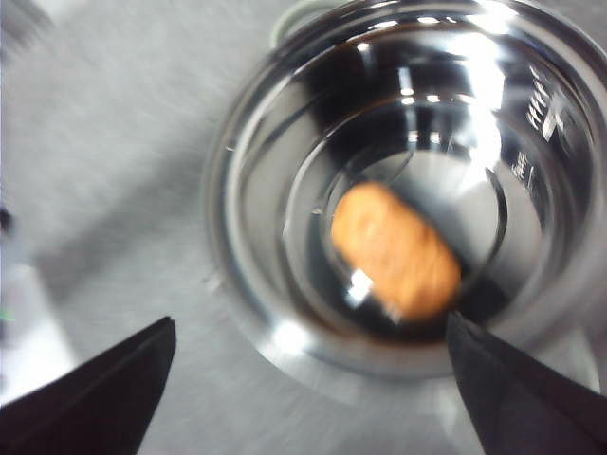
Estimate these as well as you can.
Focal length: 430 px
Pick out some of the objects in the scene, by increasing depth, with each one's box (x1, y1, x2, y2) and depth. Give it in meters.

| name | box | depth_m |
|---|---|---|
| orange food piece | [331, 183, 461, 320] | 0.251 |
| shiny metal bowl | [206, 0, 607, 390] | 0.280 |
| white object | [0, 231, 78, 407] | 0.435 |

